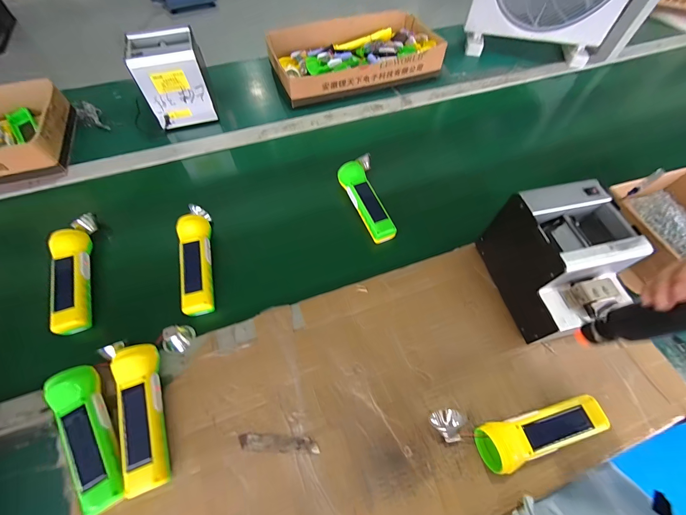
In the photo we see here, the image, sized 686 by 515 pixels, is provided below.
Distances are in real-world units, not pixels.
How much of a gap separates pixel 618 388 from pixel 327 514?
0.432 m

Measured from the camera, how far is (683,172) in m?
0.561

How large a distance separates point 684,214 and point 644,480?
466mm

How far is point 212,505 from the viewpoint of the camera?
0.348 metres

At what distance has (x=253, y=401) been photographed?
40.8 cm

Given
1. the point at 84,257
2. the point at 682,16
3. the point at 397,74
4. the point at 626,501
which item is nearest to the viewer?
the point at 626,501

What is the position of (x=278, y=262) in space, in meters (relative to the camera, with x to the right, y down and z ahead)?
(-0.217, 0.018, 1.014)

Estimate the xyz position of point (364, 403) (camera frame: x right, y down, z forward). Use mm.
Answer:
(30, 197, 408)

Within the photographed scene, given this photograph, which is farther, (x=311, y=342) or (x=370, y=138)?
(x=370, y=138)

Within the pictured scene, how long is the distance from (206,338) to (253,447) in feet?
0.536

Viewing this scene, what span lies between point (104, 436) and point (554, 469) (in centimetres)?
55.0

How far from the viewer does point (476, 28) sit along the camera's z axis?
0.843 meters

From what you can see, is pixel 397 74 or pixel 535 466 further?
pixel 397 74

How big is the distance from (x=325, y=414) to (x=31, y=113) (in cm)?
87.0

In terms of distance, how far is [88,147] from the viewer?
25.19 inches

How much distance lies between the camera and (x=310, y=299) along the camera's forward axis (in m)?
0.482

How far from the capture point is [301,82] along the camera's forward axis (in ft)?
2.256

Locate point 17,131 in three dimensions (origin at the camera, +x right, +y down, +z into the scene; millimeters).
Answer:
(-687, -267, 636)

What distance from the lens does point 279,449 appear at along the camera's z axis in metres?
0.380

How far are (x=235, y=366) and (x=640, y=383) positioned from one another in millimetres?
579

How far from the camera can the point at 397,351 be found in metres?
0.442

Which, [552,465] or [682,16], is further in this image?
[682,16]

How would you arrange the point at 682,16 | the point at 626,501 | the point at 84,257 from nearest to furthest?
the point at 626,501, the point at 84,257, the point at 682,16
